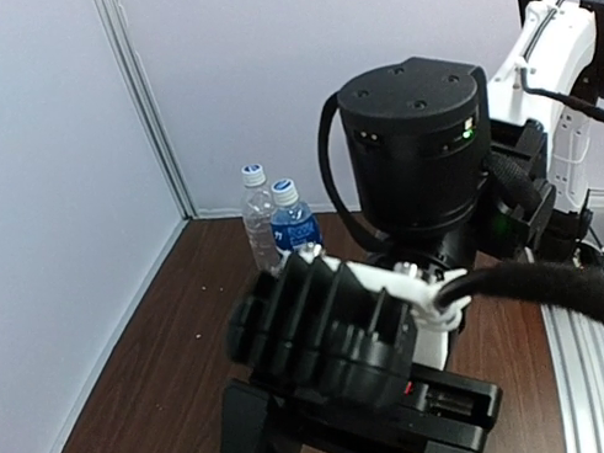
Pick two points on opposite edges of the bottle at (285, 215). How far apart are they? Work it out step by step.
Physical size ~ 5.1 cm
Opposite edges: (273, 219), (309, 210)
Apparent size = sqrt((309 - 273)**2 + (219 - 210)**2) = 37 px
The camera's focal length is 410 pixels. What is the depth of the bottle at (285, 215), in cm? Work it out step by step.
Depth = focal length * physical size / apparent size = 410 * 5.1 / 37 = 56.5 cm
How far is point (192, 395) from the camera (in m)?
0.577
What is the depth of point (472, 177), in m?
0.155
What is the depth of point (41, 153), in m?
0.557
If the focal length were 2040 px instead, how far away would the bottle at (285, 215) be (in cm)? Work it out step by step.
Depth = focal length * physical size / apparent size = 2040 * 5.1 / 37 = 281.2 cm
